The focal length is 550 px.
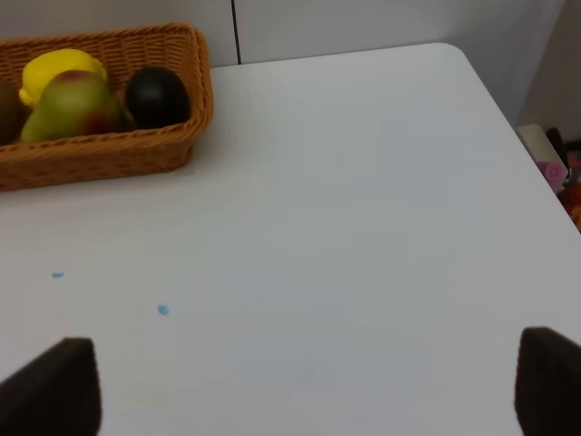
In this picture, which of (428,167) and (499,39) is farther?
(499,39)

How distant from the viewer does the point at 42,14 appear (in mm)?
600

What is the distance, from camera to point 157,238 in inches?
19.79

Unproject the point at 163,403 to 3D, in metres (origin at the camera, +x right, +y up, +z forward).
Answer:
(-0.090, -0.130, 0.396)

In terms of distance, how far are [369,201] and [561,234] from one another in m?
0.171

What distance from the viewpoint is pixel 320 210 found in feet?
1.708

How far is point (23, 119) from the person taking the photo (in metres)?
0.579

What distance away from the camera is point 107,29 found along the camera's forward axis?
2.048 ft

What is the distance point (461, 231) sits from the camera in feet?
1.634

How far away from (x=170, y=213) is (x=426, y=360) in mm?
267

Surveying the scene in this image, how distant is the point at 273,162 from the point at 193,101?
0.103m

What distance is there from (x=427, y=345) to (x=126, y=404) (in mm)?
226

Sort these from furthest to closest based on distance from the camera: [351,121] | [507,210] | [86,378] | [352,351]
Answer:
[351,121], [507,210], [352,351], [86,378]

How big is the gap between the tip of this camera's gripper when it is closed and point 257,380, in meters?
0.299

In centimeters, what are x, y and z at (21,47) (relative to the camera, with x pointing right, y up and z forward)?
(-29.1, 18.9, 60.0)

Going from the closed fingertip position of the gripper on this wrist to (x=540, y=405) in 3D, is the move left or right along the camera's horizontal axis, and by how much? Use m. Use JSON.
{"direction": "right", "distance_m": 0.045}

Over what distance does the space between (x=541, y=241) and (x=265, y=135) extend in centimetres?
29.5

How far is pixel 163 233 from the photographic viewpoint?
1.660ft

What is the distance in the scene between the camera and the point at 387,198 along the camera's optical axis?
1.733 feet

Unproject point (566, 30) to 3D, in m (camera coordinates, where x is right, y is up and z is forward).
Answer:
(0.364, 0.252, 0.727)

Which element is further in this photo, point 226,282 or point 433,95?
point 433,95

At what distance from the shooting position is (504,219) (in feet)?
1.661

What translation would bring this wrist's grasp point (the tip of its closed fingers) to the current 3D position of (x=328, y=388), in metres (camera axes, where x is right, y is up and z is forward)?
(0.023, -0.090, 0.279)

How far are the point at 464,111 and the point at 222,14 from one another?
0.297 meters

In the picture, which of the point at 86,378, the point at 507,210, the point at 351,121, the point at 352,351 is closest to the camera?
the point at 86,378

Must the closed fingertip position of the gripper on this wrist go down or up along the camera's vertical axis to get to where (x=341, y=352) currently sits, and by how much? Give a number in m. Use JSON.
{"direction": "down", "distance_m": 0.069}

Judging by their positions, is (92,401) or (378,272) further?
(378,272)
